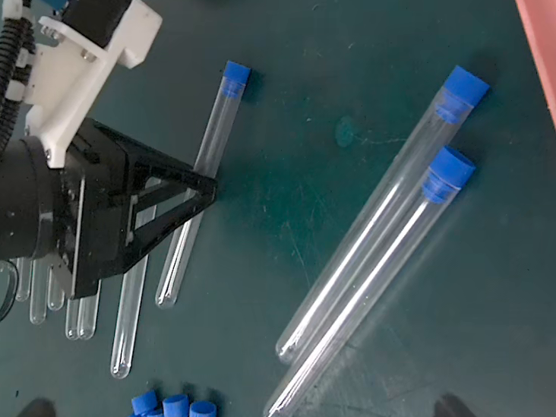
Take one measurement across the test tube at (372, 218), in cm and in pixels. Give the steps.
Physical span ~ 16.4 cm
Edge pixels: (278, 354), (473, 75)
Span in pixels = sqrt((473 - 278)**2 + (354 - 75)**2) = 340 px
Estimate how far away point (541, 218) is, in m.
0.199
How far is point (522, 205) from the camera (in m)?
0.205
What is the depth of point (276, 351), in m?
0.277
